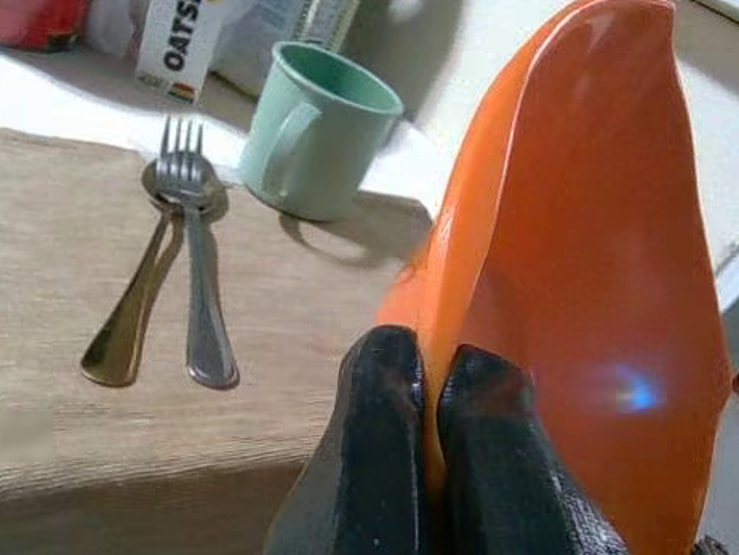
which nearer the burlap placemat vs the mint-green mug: The burlap placemat.
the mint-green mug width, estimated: 7.4 cm.
